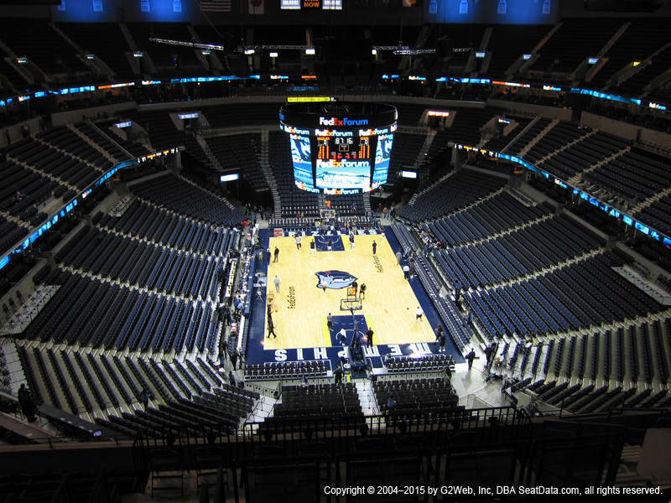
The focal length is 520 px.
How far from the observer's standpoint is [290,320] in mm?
24391

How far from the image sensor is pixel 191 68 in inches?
1742

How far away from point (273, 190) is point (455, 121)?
15.7 m

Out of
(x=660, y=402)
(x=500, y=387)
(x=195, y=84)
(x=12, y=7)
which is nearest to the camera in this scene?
(x=660, y=402)

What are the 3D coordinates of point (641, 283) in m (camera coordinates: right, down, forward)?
(12.77, 1.35, 21.64)

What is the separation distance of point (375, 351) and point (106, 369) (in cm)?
1041

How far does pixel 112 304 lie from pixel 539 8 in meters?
41.7

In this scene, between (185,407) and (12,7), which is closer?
(185,407)

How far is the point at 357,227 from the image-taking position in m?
36.1

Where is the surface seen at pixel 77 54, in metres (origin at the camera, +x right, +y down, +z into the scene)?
(-18.59, -14.24, 37.34)

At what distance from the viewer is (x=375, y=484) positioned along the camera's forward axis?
6770 millimetres

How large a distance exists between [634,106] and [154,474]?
34.2 m

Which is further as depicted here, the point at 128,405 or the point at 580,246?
the point at 580,246

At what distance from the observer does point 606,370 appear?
17.8 m

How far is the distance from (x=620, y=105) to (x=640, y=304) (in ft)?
61.4

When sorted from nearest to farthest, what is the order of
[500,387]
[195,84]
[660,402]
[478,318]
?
[660,402], [500,387], [478,318], [195,84]

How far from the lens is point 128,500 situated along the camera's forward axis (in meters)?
7.35

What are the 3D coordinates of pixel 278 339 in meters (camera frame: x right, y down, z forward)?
(-2.54, 3.91, 22.89)

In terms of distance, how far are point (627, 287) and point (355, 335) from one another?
38.3ft

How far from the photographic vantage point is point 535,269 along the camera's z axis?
2586cm

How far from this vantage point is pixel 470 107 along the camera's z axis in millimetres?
42188

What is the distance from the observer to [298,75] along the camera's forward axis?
46.7m

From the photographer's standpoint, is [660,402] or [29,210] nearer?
[660,402]
